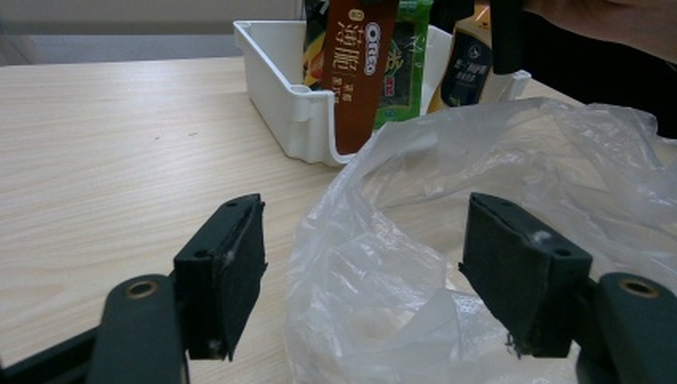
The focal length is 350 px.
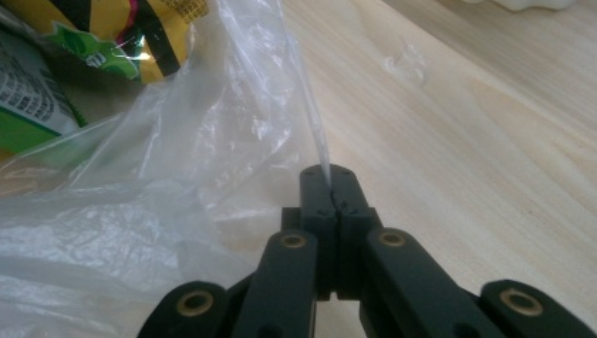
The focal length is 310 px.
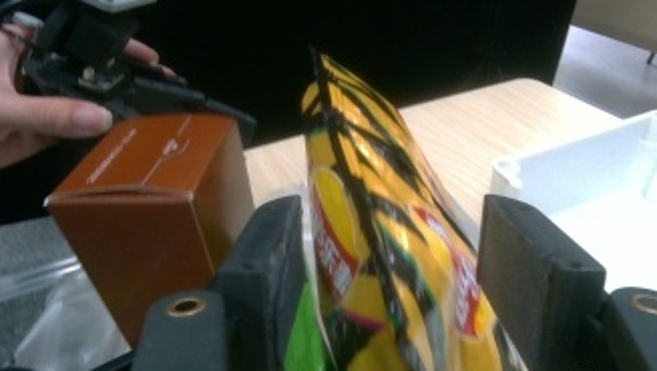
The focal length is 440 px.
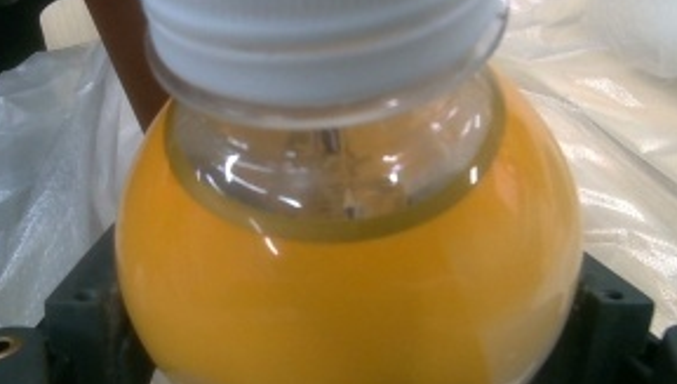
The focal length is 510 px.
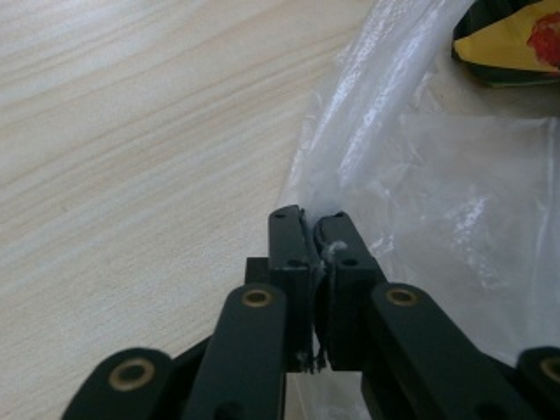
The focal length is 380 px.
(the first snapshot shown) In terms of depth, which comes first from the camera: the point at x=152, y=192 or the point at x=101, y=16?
point at x=152, y=192
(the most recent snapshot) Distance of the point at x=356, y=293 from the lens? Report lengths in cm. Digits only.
7.8
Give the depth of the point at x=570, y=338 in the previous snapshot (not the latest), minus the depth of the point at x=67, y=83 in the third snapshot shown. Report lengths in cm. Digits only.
-17.8
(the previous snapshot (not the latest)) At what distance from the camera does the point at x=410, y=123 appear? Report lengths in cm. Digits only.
6.2
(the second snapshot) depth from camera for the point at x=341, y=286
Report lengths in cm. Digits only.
7.9
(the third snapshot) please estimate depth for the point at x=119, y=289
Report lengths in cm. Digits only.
16.6
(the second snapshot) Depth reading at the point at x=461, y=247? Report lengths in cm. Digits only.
12.6
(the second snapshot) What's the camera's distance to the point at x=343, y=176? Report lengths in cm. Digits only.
9.8
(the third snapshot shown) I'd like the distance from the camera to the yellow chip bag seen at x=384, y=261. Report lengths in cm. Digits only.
10.8
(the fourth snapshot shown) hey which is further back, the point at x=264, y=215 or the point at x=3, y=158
point at x=3, y=158
